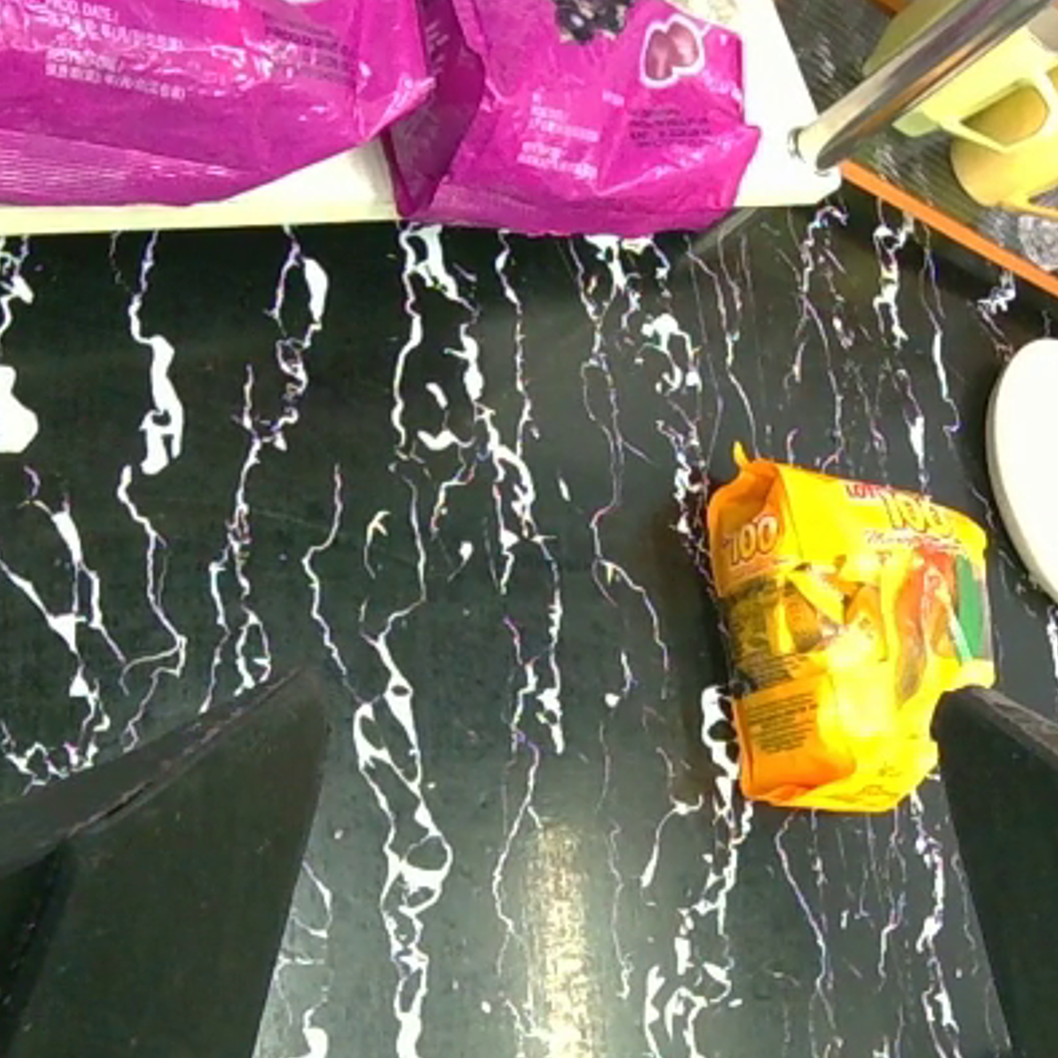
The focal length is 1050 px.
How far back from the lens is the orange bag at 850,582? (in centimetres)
Roughly 45.9 centimetres.
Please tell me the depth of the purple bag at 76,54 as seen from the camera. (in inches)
Roughly 9.8 inches.
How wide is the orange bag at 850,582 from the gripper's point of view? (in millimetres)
Roughly 128 millimetres.
